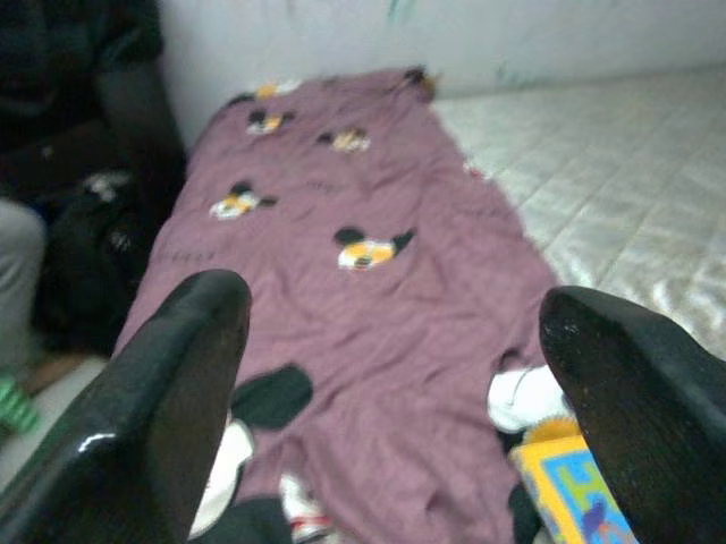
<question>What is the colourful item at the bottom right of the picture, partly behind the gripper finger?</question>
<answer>A yellow and blue box-like object</answer>
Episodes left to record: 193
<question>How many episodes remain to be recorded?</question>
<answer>There are 193 episodes left to record.</answer>
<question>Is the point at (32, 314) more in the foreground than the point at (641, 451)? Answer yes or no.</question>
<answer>no</answer>
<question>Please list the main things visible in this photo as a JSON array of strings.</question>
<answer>["mauve blanket with cartoon mouse faces", "pale quilted mattress", "two dark gripper fingers", "yellow and blue colourful object", "pale wall", "dark items at the left"]</answer>
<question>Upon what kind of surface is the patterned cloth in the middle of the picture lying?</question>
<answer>A pale quilted mattress</answer>
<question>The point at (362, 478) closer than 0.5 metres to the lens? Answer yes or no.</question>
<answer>yes</answer>
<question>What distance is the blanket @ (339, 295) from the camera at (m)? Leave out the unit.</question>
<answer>0.638</answer>
